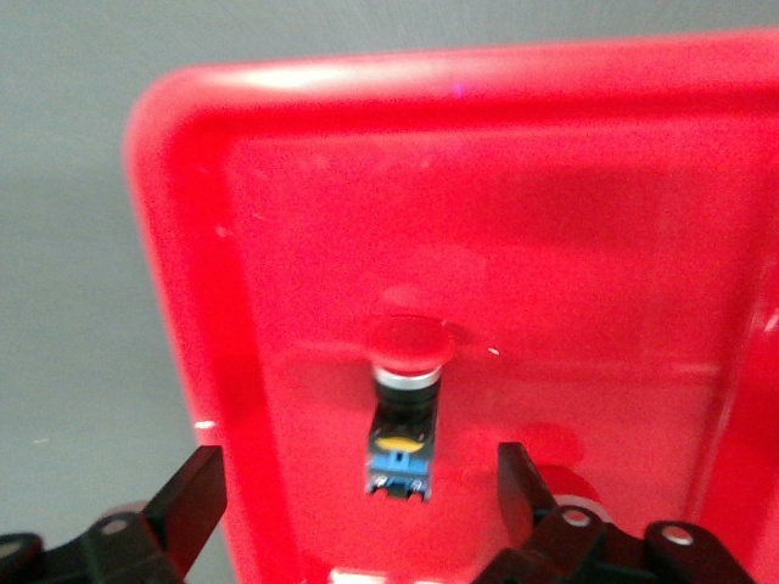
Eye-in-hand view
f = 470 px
Am I, at my fingertips, closer than 0.8 inches to the red button at [404, 402]? Write 1 for yes and 0 for no.
Answer: 0
